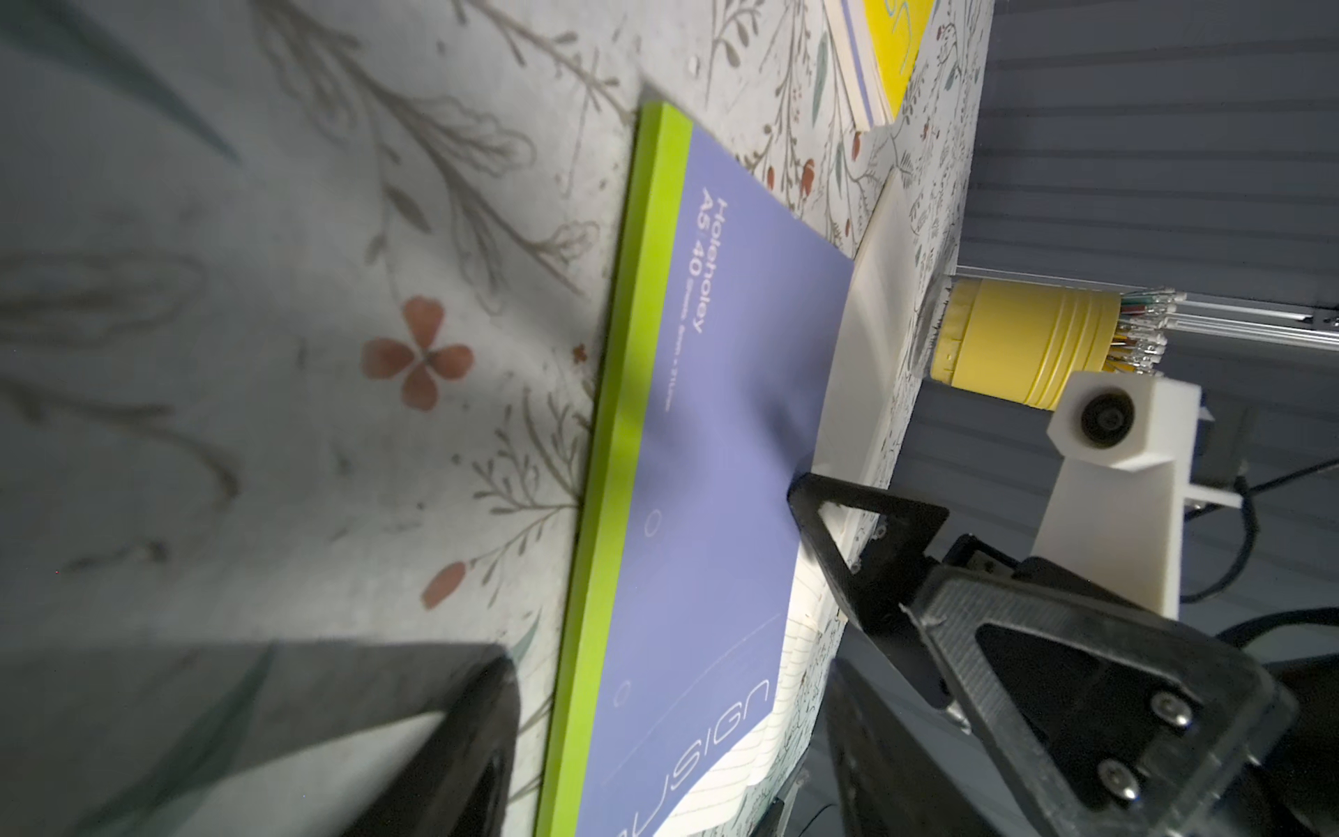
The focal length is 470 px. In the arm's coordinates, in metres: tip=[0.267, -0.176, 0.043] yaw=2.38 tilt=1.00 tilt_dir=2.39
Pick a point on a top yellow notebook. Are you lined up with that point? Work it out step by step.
Top yellow notebook: at (876, 85)
Spot straight below the gripper: (582, 629)
Offset right in the picture ≈ 0.150 m
Offset up in the picture ≈ 0.112 m
Picture right, in the arm's axes = (cos(yaw), sin(yaw)) = (cos(2.38), sin(2.38)) = (-0.724, 0.690)
Picture up, in the arm's axes = (-sin(yaw), cos(yaw)) = (-0.690, -0.724)
Move = offset right × picture right + offset up × picture up = 0.150 × (-0.724, 0.690) + 0.112 × (-0.690, -0.724) = (-0.186, 0.022) m
Target = tip + move = (0.267, -0.176) + (-0.186, 0.022) = (0.081, -0.154) m
Distance to move = √((-0.186)² + 0.022²) = 0.187 m
Lined up (within 0.02 m)? 0.187 ≥ 0.02, so no
